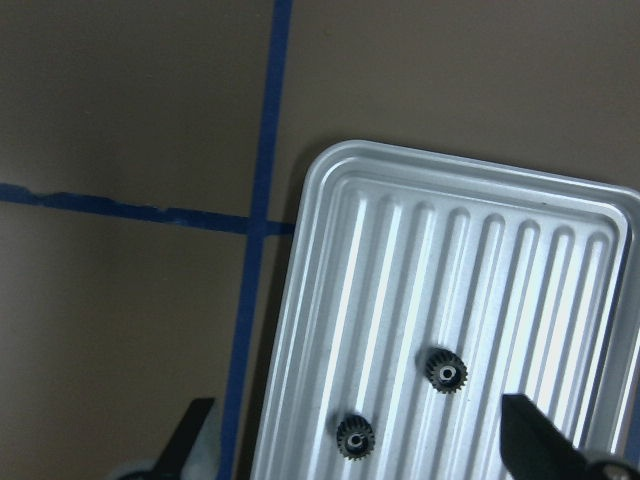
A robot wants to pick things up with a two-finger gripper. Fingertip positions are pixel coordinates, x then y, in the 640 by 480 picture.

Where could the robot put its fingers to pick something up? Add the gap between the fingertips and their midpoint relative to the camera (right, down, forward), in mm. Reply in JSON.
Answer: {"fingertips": [[413, 389], [474, 345]], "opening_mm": 44, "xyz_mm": [71, 74, 271]}

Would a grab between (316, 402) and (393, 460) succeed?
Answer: Yes

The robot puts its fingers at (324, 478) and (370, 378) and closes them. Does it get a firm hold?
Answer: Yes

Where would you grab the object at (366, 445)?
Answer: [[318, 436], [391, 426]]

